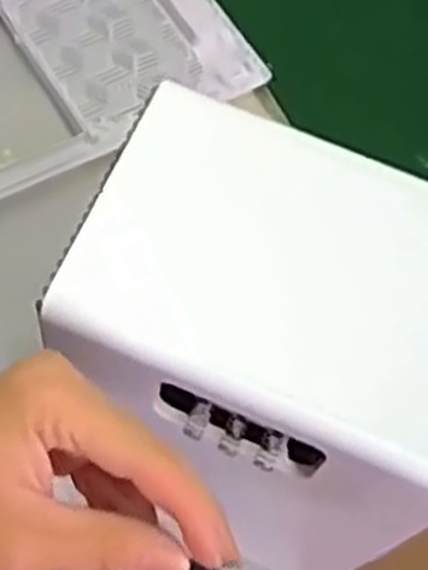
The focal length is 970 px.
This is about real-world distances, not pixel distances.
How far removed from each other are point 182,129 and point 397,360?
0.485ft

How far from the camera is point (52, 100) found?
86.3 cm

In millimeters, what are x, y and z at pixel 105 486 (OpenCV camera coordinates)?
(-43, 79, 386)

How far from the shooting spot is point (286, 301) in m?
0.448

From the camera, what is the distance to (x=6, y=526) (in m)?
0.337

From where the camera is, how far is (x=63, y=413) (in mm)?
339

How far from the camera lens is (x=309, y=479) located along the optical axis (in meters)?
0.478

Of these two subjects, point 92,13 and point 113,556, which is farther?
point 92,13

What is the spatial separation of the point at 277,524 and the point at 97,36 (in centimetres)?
52.3

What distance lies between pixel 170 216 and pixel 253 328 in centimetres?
6.5

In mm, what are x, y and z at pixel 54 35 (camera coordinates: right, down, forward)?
(-146, -230, 877)

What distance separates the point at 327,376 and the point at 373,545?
0.136 meters

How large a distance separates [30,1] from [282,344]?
0.576 metres

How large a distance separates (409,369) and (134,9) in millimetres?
586

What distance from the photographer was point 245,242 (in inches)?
17.96

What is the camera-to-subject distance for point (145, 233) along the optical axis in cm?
44.8

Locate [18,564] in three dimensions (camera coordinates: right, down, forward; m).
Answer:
(-0.068, 0.098, 0.342)

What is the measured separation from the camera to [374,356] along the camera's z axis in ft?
1.436

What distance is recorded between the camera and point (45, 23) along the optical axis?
2.889ft
